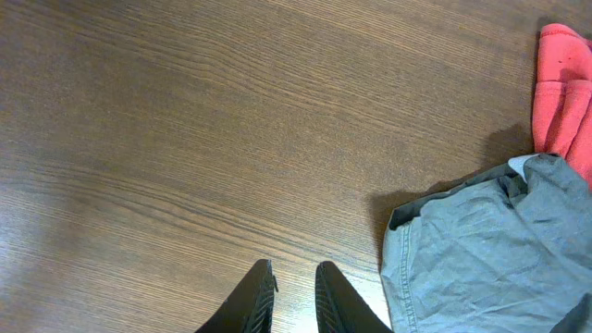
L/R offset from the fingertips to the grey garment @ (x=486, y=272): Right by 23.1 centimetres
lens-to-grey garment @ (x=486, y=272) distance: 35.8 centimetres
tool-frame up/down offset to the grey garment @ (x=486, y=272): Down by 19.4 centimetres
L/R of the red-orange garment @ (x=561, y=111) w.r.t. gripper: Right
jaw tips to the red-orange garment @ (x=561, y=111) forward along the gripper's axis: 28.5 centimetres
